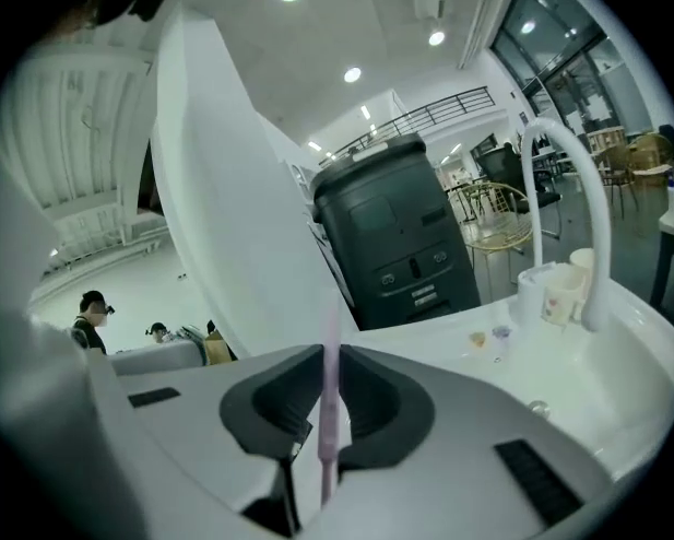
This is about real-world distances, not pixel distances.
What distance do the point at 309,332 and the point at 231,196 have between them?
1.027ft

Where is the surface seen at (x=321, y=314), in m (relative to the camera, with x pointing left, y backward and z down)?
(0.037, -0.392, 0.108)

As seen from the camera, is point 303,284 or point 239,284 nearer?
point 239,284

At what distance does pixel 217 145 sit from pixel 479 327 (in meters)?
0.681

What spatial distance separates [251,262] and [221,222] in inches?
3.58

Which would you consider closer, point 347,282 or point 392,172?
point 392,172

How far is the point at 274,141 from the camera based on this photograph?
1.924 meters

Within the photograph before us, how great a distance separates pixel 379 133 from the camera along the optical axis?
14.319 feet

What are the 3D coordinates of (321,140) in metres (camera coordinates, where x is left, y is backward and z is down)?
(0.524, -4.863, -4.541)

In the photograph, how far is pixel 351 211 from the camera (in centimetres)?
59.2

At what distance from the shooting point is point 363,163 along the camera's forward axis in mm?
505

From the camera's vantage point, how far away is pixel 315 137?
15.913 feet

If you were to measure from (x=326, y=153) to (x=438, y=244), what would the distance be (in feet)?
19.854

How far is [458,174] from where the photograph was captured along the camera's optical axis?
409.7cm

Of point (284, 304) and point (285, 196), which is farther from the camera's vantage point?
point (285, 196)

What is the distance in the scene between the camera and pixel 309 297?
37.2cm

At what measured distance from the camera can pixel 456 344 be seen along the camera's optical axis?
0.293 meters

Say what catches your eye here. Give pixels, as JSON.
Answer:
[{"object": "thin pink toothbrush", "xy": [329, 426]}, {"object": "cups", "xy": [557, 294]}, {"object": "tap", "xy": [595, 195]}]
